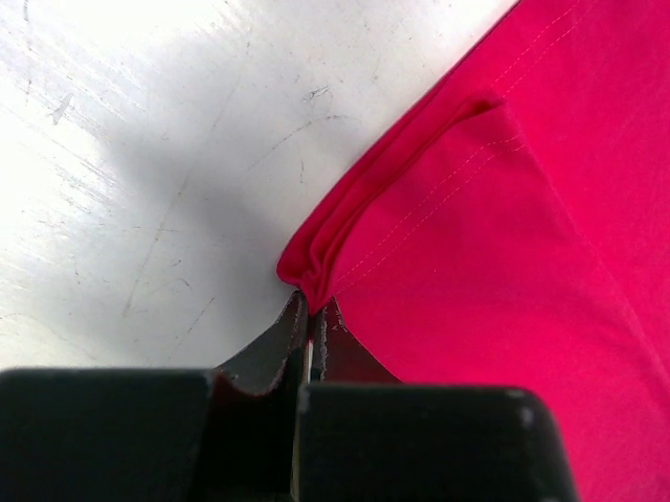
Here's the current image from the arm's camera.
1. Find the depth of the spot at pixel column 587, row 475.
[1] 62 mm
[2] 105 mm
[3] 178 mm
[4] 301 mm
4
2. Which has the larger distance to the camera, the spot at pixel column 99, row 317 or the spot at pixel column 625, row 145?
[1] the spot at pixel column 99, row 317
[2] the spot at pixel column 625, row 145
2
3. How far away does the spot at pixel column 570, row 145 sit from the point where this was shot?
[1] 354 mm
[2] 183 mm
2
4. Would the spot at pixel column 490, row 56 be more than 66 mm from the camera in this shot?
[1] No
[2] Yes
2
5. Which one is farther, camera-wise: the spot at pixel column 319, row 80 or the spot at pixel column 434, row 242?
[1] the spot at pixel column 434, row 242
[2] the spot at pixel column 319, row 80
1
